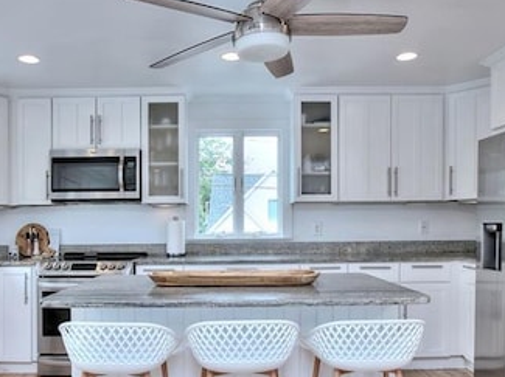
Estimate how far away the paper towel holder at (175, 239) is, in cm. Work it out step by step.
Edge pixels: (176, 215), (175, 257)
Real size ≈ 36.3 cm
Size in pixels = √((176 - 175)² + (257 - 215)²) = 42 px
Focal length ≈ 500 px
Depth = focal length × real size / size in pixels = 500 × 36.3 / 42 = 432.1 cm
